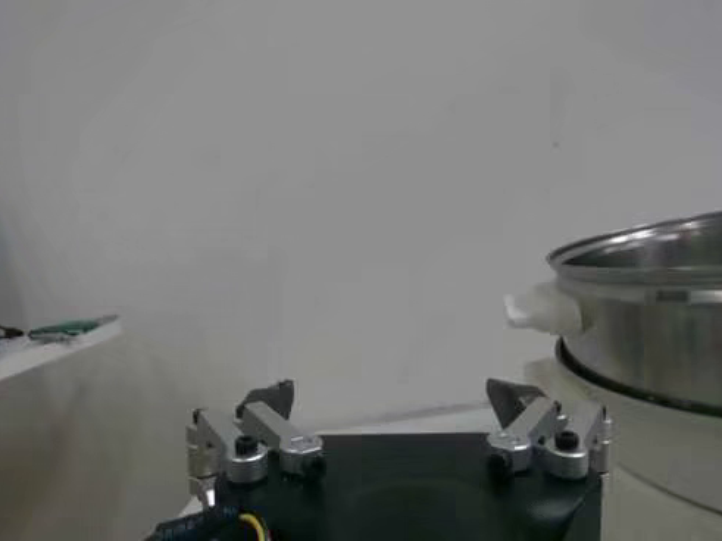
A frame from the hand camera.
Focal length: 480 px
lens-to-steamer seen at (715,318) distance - 8.7 inches.
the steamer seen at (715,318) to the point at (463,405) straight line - 18.4 inches.
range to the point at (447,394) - 26.1 inches.
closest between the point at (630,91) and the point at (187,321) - The point at (630,91).
